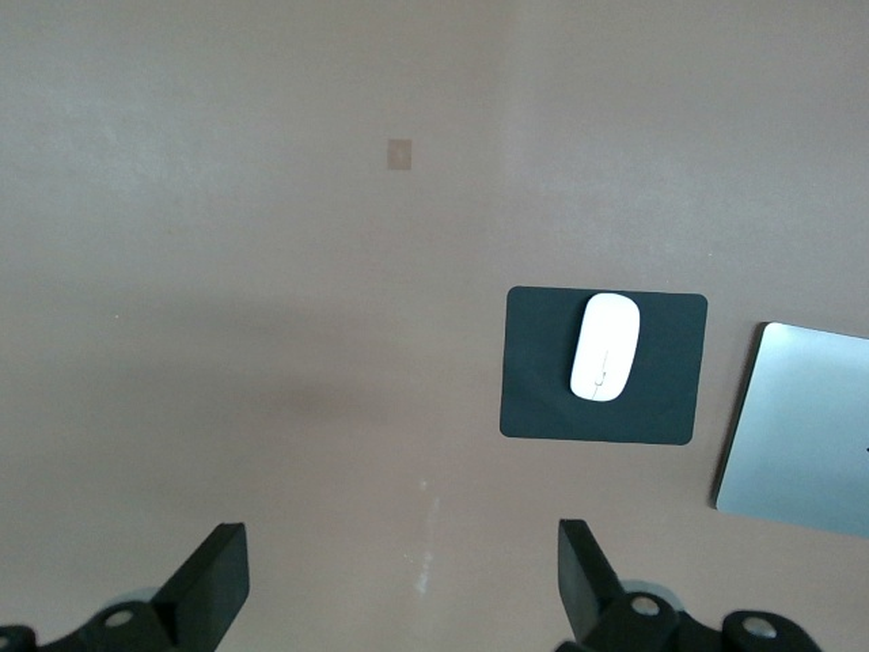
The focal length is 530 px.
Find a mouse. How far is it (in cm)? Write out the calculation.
Position in the image: (603, 348)
Endpoints: (595, 400), (617, 295)
Apparent size = √((617 − 595)² + (400 − 295)²) = 107 px
True size ≈ 11.1 cm
Depth = focal length × true size ÷ apparent size = 530 × 11.1 ÷ 107 = 55.0 cm
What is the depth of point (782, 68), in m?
0.507
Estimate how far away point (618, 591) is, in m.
0.114
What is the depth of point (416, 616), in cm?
60.7
